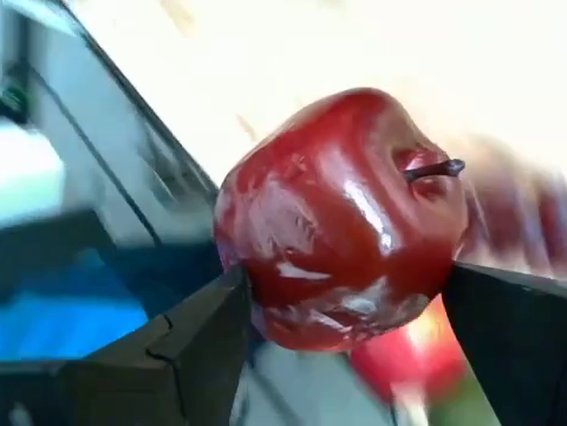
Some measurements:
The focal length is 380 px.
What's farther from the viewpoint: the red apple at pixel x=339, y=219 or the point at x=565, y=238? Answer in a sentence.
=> Depth comparison of the red apple at pixel x=339, y=219 and the point at x=565, y=238: the farther is the point at x=565, y=238.
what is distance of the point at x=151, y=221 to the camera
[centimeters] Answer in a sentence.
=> The estimated depth of the point at x=151, y=221 from the camera is 55.5 cm.
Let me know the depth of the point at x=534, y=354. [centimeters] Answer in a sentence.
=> From where the picture was taken, the point at x=534, y=354 is about 6.6 cm away.
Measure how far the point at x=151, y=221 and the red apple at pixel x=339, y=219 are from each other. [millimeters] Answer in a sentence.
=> The point at x=151, y=221 and the red apple at pixel x=339, y=219 are 500 mm apart.
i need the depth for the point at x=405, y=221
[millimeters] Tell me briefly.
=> The depth of the point at x=405, y=221 is 95 mm.
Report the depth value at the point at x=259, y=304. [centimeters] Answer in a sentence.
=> The distance between the lens and the point at x=259, y=304 is 11.1 cm.
